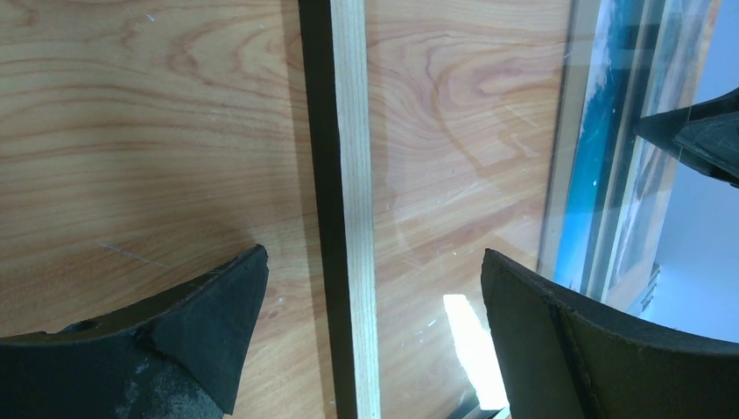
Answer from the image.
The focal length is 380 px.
closer to camera: the surface at (322,125) or the surface at (605,224)?
Going with the surface at (322,125).
how far between the surface at (605,224) and the surface at (322,125)
(Unit: cm)
I get 38.2 cm.
Is the surface at (246,238) less than 8 cm from the camera?
no
In terms of distance from the camera, by what margin does the surface at (226,402) exceed the surface at (109,334) (cm)?
Roughly 4.4 cm.
